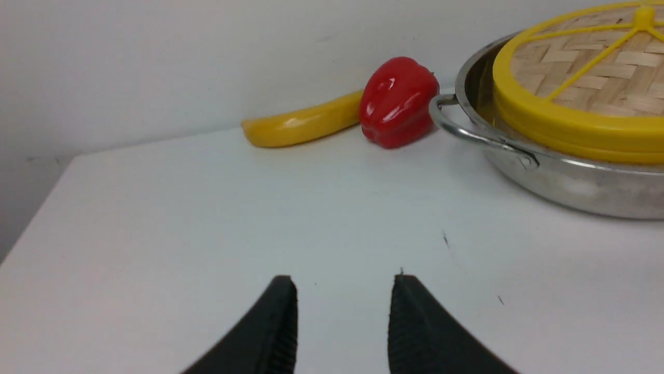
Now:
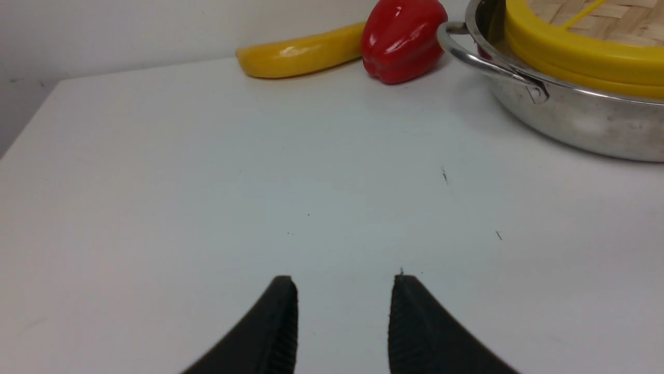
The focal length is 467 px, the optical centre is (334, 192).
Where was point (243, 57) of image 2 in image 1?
[248, 129]
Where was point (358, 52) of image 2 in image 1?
[355, 119]
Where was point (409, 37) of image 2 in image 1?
[403, 107]
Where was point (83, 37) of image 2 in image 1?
[96, 116]
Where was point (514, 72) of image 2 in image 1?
[504, 144]
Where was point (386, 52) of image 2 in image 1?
[383, 121]
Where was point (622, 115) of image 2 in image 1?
[610, 181]
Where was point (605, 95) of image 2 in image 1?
[591, 165]
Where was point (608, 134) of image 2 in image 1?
[599, 198]
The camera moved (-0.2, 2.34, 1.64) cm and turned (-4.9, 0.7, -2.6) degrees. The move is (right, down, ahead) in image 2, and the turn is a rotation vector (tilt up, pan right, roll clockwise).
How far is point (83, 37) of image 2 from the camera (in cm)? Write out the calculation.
Match in image 1: (96, 116)
Lens distortion: small
Without the rotation = (96, 116) rotated by (4.9, -0.7, 2.6) degrees = (89, 62)
Parallax in y = 62 - 37 = 25 px
Pixels from centre = 62 - 192 = -130 px
Depth = (focal length * move down - pixels from centre * move ahead) / parallax = (467 * 2.34 - (-130) * 1.64) / 25 = (1092.78 - (-213.2)) / 25 = 1305.98 / 25 = 52.2 cm
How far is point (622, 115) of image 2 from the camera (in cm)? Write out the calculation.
Match in image 1: (610, 181)
Lens distortion: small
Without the rotation = (610, 181) rotated by (4.9, -0.7, 2.6) degrees = (605, 154)
Parallax in y = 154 - 115 = 39 px
Pixels from centre = 154 - 192 = -38 px
Depth = (focal length * move down - pixels from centre * move ahead) / parallax = (467 * 2.34 - (-38) * 1.64) / 39 = (1092.78 - (-62.32)) / 39 = 1155.1 / 39 = 29.6 cm
